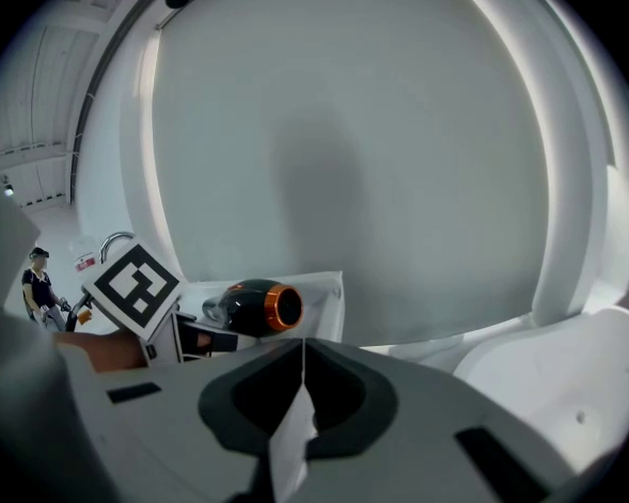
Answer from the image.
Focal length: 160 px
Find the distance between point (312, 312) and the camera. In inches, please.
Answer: 10.1 inches.
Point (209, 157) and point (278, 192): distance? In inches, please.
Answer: 11.3 inches.
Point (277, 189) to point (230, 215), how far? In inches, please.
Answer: 7.4 inches.
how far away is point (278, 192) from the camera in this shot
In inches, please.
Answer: 16.7 inches.
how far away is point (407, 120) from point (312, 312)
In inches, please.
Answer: 18.9 inches.
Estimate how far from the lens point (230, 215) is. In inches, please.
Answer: 18.8 inches.
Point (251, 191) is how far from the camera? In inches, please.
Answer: 17.3 inches.
